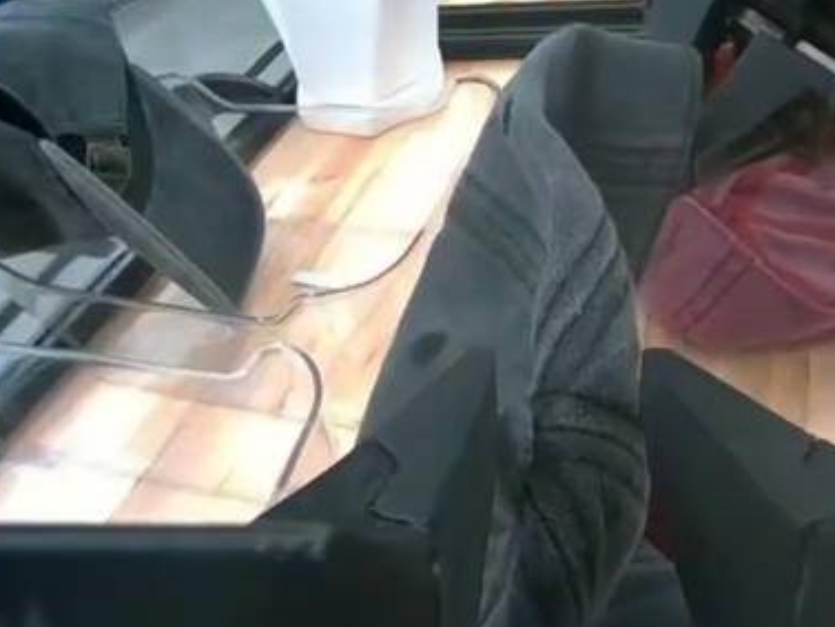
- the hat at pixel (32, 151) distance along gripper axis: 0.200 m
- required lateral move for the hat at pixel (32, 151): left
